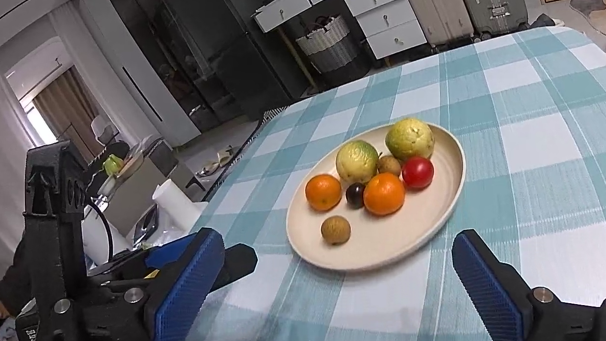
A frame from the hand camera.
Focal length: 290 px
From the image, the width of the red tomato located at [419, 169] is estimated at 3 cm.
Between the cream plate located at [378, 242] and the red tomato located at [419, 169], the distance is 9 cm.
